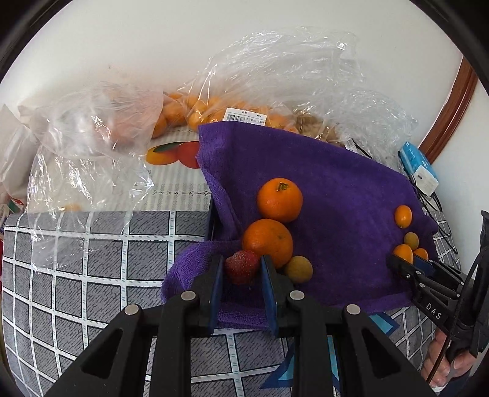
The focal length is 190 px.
farthest of the purple towel and the small red strawberry-like fruit at <241, 266>: the purple towel
the small red strawberry-like fruit at <241, 266> width estimate: 2.2 centimeters
